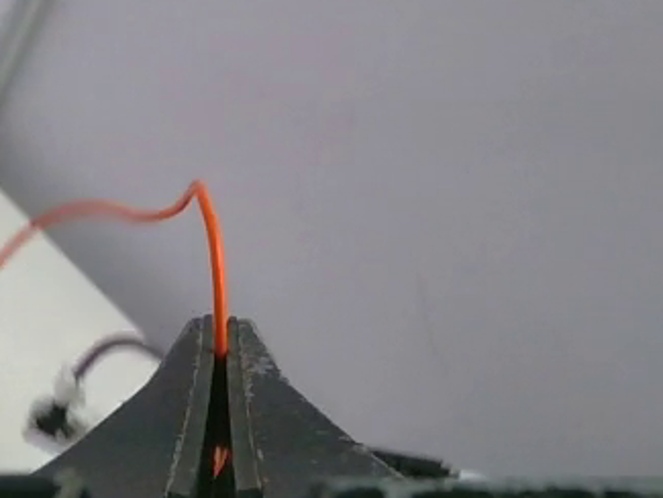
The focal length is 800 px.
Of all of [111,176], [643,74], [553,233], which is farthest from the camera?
[111,176]

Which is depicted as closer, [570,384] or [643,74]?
[643,74]

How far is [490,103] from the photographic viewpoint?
72.6cm

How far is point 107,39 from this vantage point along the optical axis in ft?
2.784

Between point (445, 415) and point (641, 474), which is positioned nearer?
point (641, 474)

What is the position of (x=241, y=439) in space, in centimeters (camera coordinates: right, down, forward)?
(-1.0, 2.2, 9.1)

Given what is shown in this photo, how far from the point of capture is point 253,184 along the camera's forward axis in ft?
2.747

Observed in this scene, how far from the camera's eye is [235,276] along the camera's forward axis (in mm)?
880

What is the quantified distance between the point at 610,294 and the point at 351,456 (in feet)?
2.290

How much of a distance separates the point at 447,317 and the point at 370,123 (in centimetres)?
20.4

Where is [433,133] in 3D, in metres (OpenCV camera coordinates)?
(0.092, -0.106, 0.753)

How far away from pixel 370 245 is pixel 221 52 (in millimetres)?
247

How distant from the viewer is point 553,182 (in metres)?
0.728

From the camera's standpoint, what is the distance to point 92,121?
34.91 inches

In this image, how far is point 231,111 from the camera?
32.34 inches

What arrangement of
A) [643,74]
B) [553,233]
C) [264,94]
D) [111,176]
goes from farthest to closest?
[111,176]
[264,94]
[553,233]
[643,74]

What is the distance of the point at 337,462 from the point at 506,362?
2.423 ft

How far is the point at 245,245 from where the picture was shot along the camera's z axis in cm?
86.5

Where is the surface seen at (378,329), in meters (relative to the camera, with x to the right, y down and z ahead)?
(0.046, 0.083, 0.837)

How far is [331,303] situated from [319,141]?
17.1cm

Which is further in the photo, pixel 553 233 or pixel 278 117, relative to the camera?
pixel 278 117

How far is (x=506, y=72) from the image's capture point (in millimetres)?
713

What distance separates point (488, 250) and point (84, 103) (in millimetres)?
471
